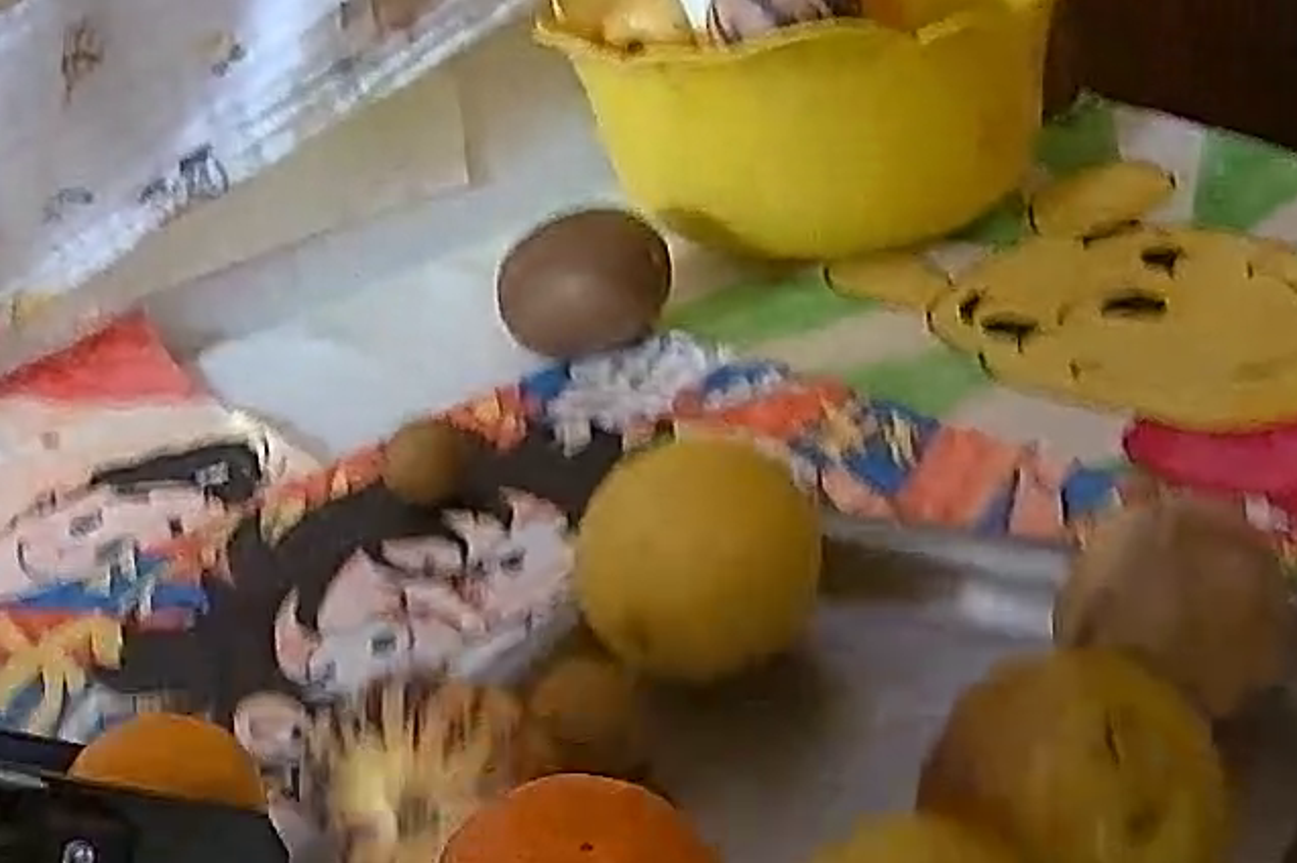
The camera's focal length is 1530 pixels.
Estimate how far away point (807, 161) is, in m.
0.511
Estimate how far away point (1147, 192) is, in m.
0.558
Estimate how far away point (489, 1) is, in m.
0.597
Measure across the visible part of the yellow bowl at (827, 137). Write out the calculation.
Physical span ≈ 16.6 cm
Edges: (598, 133), (1042, 73)
Apparent span = √((1042 − 598)² + (133 − 73)²) = 448 px
